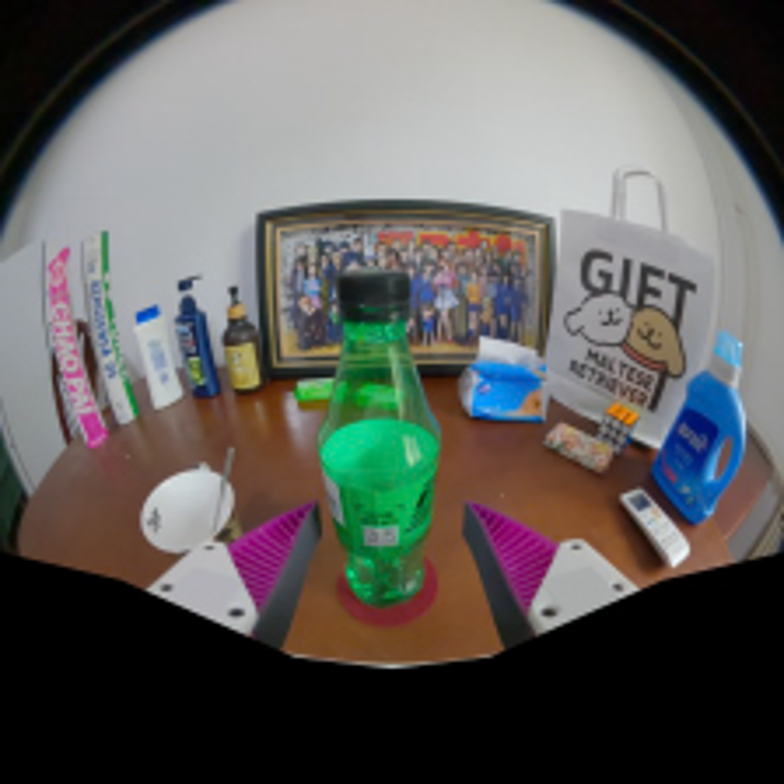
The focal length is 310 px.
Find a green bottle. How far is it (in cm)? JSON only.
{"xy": [379, 439], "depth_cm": 13.1}
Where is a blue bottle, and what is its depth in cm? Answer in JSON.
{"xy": [190, 330], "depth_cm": 47.8}
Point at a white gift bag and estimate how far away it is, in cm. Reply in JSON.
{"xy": [631, 320], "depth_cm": 36.2}
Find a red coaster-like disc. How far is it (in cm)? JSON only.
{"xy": [418, 607], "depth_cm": 21.3}
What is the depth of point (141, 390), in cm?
58.3
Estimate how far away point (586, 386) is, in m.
0.46
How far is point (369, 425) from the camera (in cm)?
13.1
